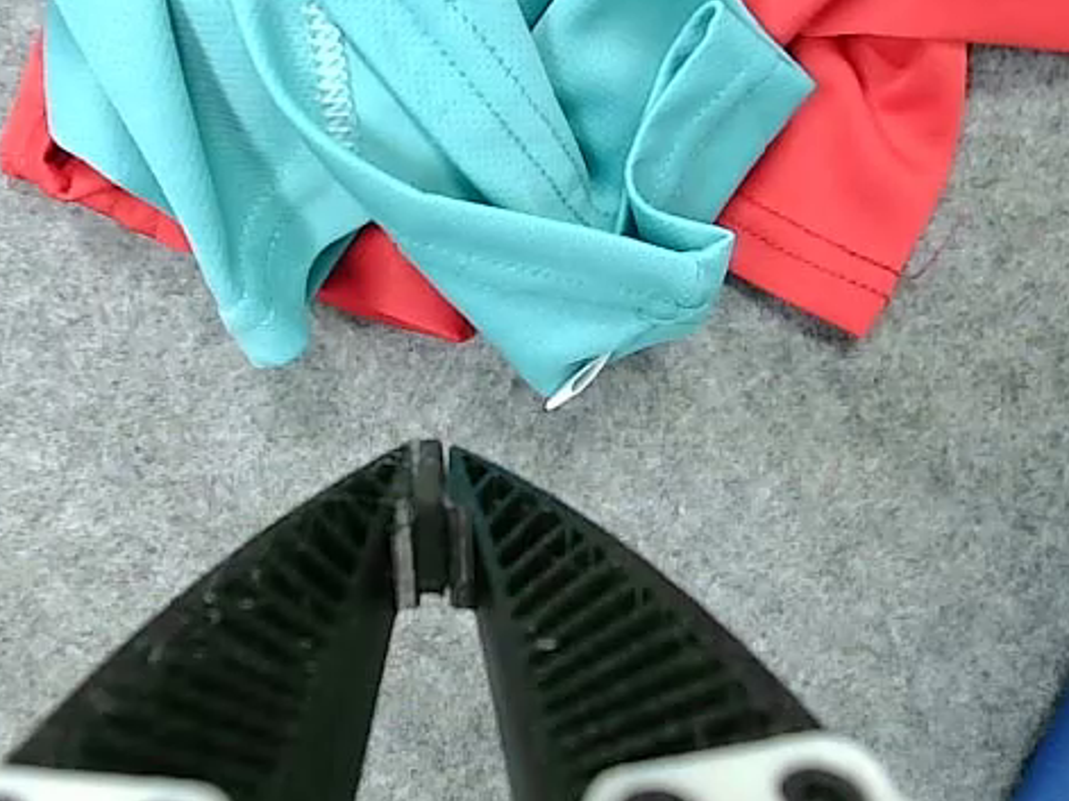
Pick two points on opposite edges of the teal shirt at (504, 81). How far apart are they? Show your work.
Actual span ≈ 15.6 cm
Edge pixels: (46, 81), (806, 81)
Span in pixels = 806 - 46 = 760 px
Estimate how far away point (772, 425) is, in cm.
25.4
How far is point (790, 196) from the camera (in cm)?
24.0
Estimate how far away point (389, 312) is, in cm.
22.6
